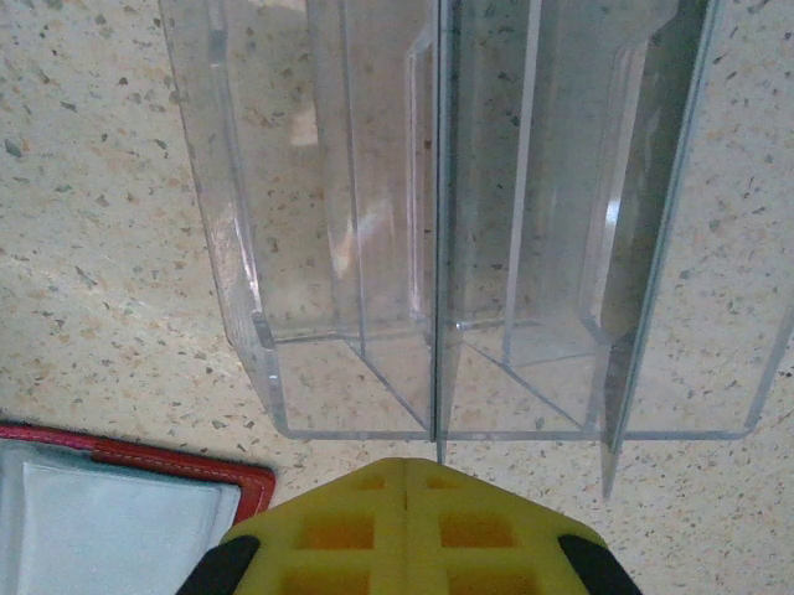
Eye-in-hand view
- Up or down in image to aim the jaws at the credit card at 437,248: up
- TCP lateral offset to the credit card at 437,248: right: 0.9cm
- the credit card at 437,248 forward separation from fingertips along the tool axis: 6.1cm
